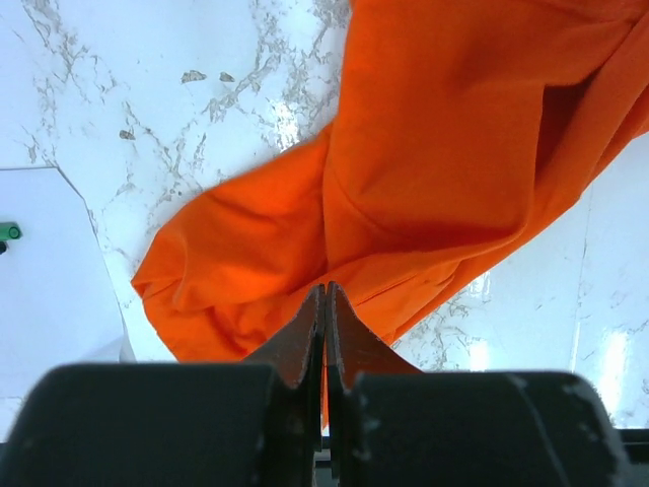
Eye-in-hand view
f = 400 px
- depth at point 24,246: 30 cm
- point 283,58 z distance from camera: 23 cm
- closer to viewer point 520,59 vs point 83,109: point 520,59
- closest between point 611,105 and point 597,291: point 611,105
